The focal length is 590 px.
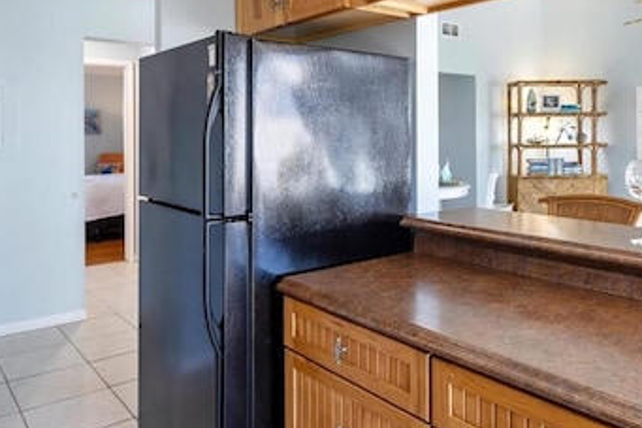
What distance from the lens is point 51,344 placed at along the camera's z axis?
403 centimetres

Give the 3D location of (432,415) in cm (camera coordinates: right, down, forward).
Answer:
(25, 44, 137)

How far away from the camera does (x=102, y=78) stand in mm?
9174

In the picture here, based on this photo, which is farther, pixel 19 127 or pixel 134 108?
pixel 134 108

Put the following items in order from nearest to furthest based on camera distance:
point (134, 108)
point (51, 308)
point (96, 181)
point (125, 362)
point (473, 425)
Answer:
point (473, 425) < point (125, 362) < point (51, 308) < point (134, 108) < point (96, 181)

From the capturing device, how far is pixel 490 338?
1300 millimetres

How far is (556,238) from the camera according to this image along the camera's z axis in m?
1.74

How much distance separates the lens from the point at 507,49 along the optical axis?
7.16 metres

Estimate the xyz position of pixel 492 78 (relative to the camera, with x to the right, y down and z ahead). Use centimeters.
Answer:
(214, -169, 704)

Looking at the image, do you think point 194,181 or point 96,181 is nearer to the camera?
point 194,181

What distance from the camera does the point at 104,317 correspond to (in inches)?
180

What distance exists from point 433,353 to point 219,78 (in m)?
0.99

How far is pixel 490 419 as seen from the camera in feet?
4.06

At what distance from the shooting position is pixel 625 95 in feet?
22.9

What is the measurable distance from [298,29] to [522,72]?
565 centimetres

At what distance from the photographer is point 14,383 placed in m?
3.43

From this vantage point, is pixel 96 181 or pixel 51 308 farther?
pixel 96 181

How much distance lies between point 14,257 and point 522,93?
5.79m

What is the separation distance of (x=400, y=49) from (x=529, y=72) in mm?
5760

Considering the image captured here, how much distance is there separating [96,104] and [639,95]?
25.1 feet

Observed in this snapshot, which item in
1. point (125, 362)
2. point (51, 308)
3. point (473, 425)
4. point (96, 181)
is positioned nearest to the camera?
point (473, 425)

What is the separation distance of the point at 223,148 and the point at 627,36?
6809mm

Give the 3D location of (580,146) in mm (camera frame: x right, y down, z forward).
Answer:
(3215, -839, 6985)
